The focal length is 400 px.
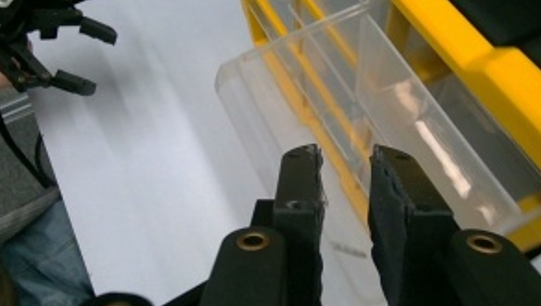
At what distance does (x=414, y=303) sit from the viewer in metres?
0.074

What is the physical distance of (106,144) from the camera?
527 millimetres

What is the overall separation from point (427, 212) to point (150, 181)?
1.504 ft

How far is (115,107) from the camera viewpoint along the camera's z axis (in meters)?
0.552

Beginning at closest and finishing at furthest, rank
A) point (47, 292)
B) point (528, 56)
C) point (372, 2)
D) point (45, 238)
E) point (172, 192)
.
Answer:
point (528, 56) < point (372, 2) < point (172, 192) < point (47, 292) < point (45, 238)

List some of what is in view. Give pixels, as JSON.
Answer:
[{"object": "drawer", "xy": [320, 82]}]

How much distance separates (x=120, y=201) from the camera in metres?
0.487

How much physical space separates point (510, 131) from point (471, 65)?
0.098 ft

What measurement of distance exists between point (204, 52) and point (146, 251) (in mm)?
282

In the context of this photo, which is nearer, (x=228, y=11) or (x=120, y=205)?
(x=120, y=205)

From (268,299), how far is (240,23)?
579 millimetres

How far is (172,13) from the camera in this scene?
619 millimetres

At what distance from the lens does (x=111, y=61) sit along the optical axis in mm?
590

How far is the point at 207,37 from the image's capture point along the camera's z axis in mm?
589

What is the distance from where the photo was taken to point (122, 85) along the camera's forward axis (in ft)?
1.862

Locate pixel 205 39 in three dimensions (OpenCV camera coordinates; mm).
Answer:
(-92, -164, 587)

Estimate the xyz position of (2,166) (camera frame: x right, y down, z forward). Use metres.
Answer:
(-0.843, 0.043, 1.338)
